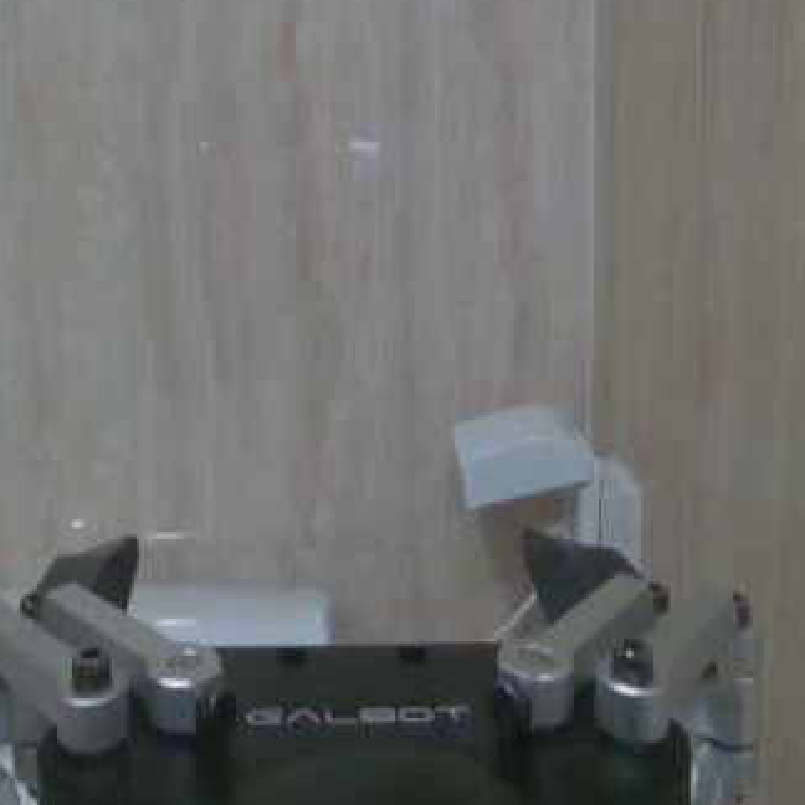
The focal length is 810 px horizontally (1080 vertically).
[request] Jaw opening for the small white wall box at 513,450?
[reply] 10.4cm.
